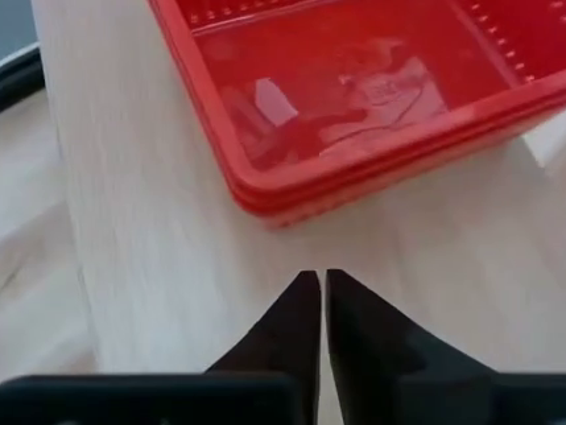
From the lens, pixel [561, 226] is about 18 cm away.
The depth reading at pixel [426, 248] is 17 cm.
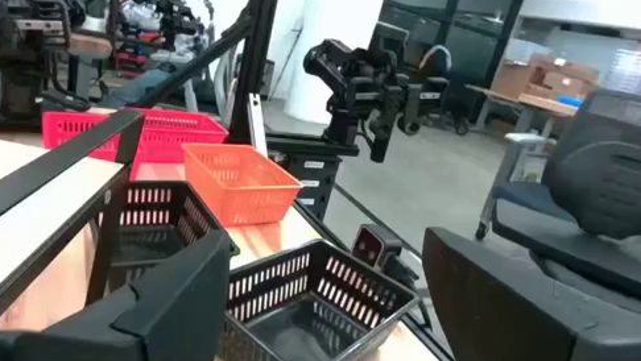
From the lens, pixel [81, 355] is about 4 cm away.
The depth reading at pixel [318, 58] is 79 cm.
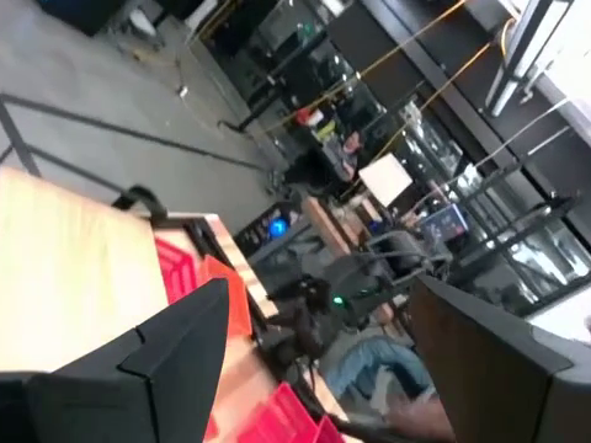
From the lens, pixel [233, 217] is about 342 cm away.
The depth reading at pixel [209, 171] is 364 cm.
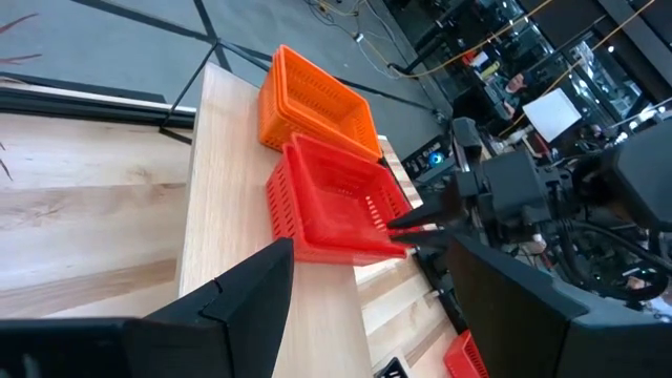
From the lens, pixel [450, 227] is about 30 cm away.
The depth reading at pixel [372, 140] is 46 cm.
